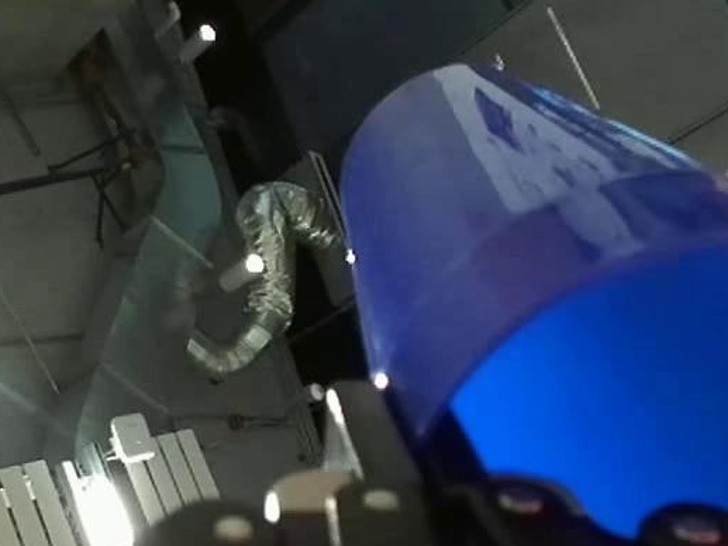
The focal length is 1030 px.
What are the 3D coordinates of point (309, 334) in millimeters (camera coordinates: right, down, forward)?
(-332, 362, 6108)

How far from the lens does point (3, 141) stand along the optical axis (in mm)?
5165

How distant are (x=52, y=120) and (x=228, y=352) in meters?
1.602

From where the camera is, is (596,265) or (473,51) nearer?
(596,265)

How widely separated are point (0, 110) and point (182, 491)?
87.62 inches

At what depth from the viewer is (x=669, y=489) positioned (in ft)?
0.700

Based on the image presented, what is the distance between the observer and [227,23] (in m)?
6.215

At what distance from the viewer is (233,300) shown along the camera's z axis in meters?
5.259

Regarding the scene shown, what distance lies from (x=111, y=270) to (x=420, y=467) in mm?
5203

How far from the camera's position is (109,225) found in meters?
5.333

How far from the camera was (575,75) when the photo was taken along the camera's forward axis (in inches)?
219.59

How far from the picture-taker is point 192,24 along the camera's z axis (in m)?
6.085

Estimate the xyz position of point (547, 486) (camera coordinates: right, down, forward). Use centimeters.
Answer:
(2.3, 2.7, 13.4)

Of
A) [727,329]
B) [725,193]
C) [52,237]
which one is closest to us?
[725,193]

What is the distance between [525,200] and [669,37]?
5.549 meters

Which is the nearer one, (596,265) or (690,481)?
(596,265)

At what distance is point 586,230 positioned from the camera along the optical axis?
0.497 feet

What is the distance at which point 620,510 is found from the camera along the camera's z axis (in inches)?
8.54

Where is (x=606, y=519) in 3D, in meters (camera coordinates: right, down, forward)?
(0.048, 0.050, 0.217)

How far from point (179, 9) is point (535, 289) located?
20.177 feet

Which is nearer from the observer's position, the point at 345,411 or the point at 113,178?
the point at 345,411

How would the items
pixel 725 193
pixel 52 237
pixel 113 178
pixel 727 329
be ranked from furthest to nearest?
pixel 113 178
pixel 52 237
pixel 727 329
pixel 725 193

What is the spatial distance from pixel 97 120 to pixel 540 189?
18.800 feet
